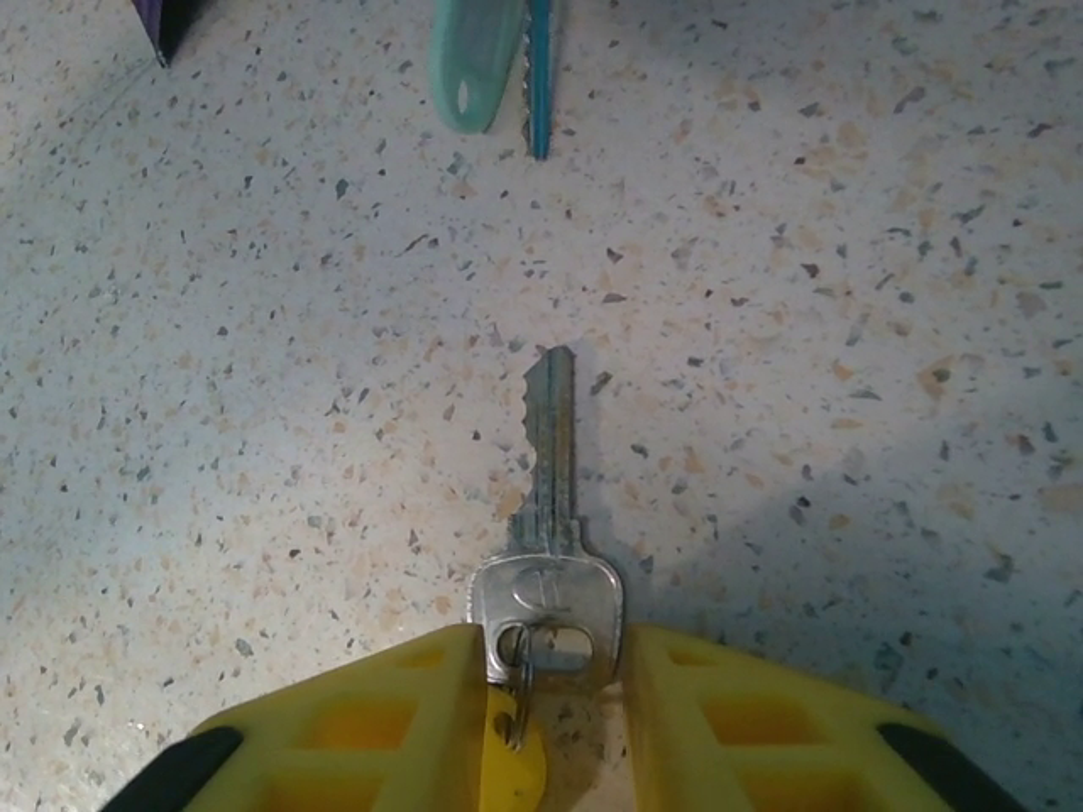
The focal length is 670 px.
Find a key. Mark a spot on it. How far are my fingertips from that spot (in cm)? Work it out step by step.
Where the fingertips would meet: pixel (553, 658), depth ≈ 9.3 cm
Key: pixel (544, 584), depth ≈ 9.9 cm
Ahead = object depth - fingertip depth = 9.9 - 9.3 = 0.6 cm
Right of the fingertips ≈ -0.1 cm
Down from the fingertips ≈ -0.9 cm
Total distance = √(ahead² + right² + down²) = √(0.6² + (-0.1)² + (-0.9)²) = 1.1 cm
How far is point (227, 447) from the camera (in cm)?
13.4
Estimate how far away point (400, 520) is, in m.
0.115
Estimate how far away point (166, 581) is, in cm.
13.3
